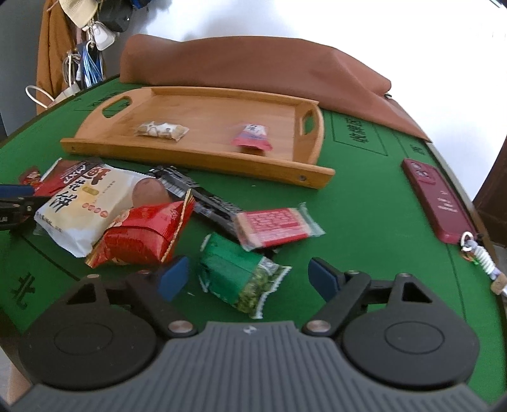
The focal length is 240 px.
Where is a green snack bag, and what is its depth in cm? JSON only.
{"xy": [241, 273], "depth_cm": 14.4}
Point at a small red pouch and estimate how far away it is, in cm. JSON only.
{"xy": [252, 136], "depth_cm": 27.0}
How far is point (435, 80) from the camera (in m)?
0.72
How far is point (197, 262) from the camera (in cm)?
17.5
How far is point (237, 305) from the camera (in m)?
0.14
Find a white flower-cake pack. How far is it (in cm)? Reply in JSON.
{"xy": [86, 203], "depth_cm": 17.5}
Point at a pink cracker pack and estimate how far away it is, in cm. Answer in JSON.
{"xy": [276, 227], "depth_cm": 18.8}
